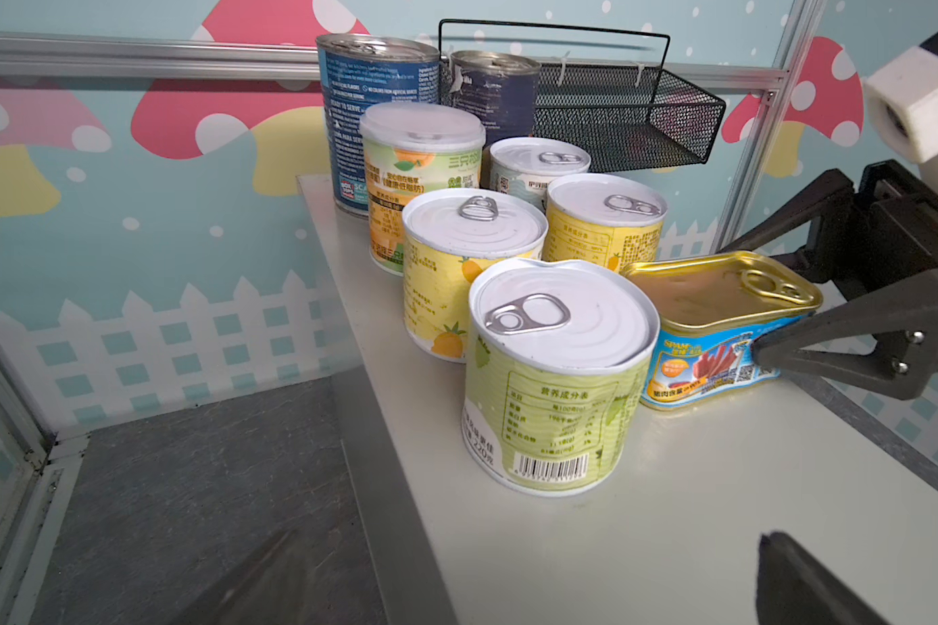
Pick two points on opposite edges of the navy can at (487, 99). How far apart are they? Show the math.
Physical span: about 6.8 cm
Opposite edges: (449, 95), (534, 104)
Apparent span = sqrt((534 - 449)^2 + (104 - 95)^2) = 85 px
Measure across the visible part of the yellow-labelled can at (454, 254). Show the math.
Physical span: about 8.7 cm
Opposite edges: (405, 326), (497, 193)
Apparent span = sqrt((497 - 405)^2 + (326 - 193)^2) = 162 px
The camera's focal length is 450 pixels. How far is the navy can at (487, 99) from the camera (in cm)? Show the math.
Distance from the camera = focal length * physical span / apparent span = 450 * 6.8 / 85 = 36.0 cm
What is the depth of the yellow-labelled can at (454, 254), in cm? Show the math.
Distance from the camera = focal length * physical span / apparent span = 450 * 8.7 / 162 = 24.2 cm
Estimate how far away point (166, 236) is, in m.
0.55
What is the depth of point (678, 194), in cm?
92.0
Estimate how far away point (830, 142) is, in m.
0.82
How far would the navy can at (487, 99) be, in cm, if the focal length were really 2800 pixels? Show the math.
Distance from the camera = focal length * physical span / apparent span = 2800 * 6.8 / 85 = 224.0 cm
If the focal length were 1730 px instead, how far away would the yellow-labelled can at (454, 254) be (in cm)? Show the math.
Distance from the camera = focal length * physical span / apparent span = 1730 * 8.7 / 162 = 92.9 cm
